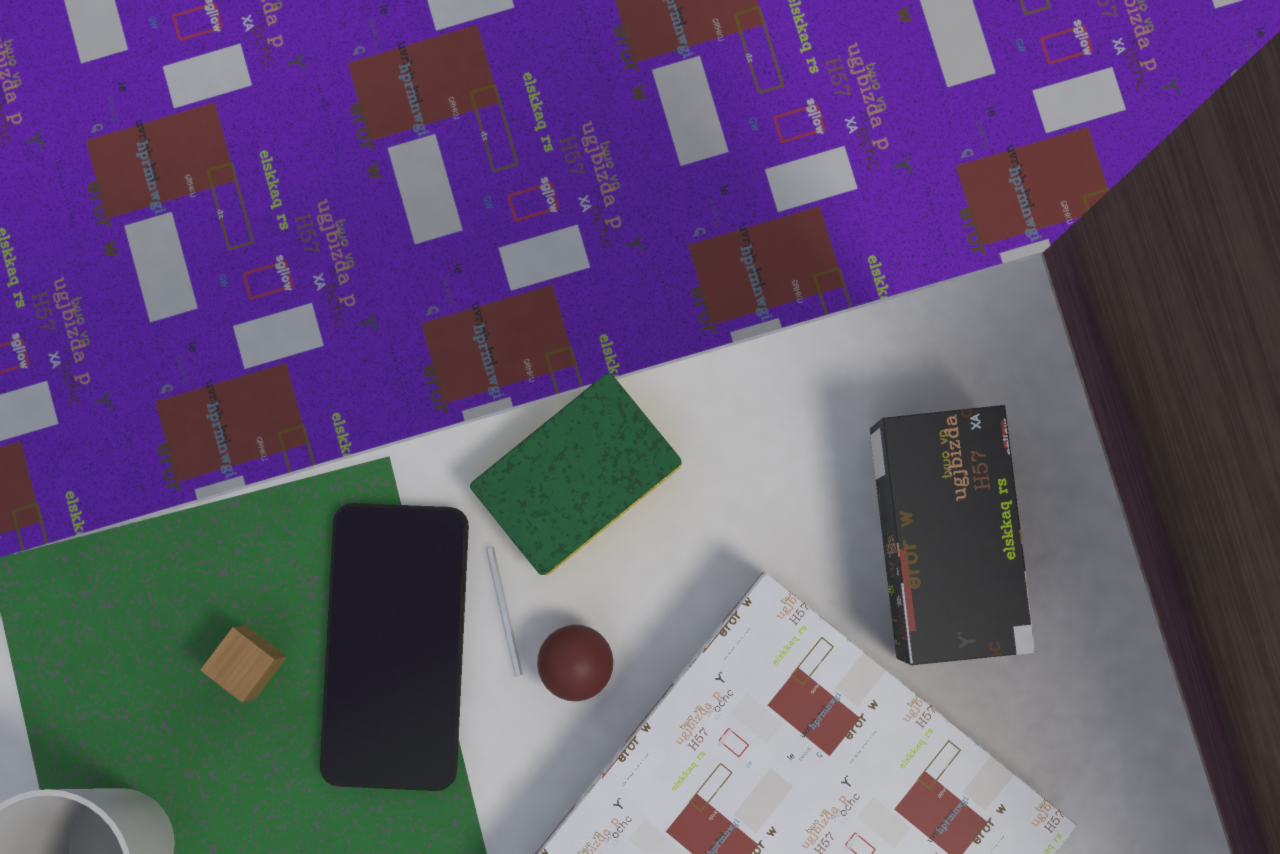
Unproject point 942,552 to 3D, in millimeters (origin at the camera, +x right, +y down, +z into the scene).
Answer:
(160, 67, 909)

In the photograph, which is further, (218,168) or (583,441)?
(218,168)

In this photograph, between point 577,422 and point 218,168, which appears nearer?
point 577,422

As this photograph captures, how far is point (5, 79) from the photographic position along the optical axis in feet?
5.810

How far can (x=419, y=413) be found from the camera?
1726mm

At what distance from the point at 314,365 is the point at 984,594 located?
984 mm

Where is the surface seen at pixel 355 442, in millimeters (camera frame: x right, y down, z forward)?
(-286, 16, 1726)

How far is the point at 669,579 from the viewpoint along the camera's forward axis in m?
0.984

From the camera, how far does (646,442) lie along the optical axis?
96.2 centimetres

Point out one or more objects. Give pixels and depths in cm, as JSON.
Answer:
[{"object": "sponge", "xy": [576, 474], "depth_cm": 96.2}, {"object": "ball", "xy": [575, 662], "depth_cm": 94.0}]

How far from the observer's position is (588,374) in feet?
5.653

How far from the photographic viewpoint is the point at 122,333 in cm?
174.4

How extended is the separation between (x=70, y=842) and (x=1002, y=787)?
0.525 m

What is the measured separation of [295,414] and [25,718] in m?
0.763

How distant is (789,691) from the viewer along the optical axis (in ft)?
3.036

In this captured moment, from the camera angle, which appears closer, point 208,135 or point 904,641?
point 904,641

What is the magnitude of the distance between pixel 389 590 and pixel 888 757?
0.295m

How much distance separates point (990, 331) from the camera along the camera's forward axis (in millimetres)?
989
